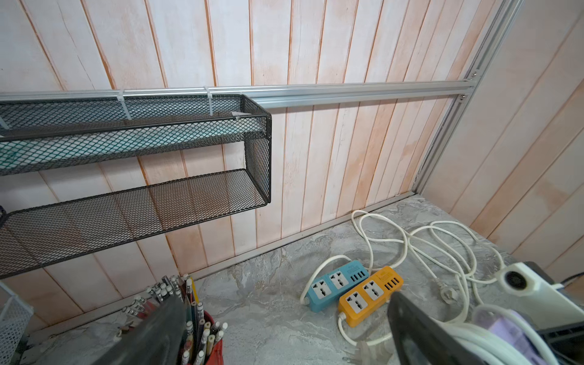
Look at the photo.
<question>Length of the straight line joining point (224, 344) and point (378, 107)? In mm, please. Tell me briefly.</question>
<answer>The estimated distance from point (378, 107) to point (224, 344) is 624 millimeters.</answer>
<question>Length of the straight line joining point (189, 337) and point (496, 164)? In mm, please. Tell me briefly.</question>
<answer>The estimated distance from point (496, 164) to point (189, 337) is 891 millimeters.</answer>
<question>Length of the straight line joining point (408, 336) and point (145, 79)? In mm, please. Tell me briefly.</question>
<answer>The estimated distance from point (145, 79) to point (408, 336) is 386 millimeters.</answer>
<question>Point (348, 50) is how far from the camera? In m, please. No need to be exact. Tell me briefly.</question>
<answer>Seen from the camera, point (348, 50) lies at a depth of 0.43 meters.</answer>
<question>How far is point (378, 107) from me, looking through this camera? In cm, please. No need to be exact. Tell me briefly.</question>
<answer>Point (378, 107) is at a depth of 55 centimeters.</answer>
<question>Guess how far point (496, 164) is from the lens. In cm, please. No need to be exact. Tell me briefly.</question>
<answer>Looking through the camera, point (496, 164) is about 63 centimeters away.</answer>
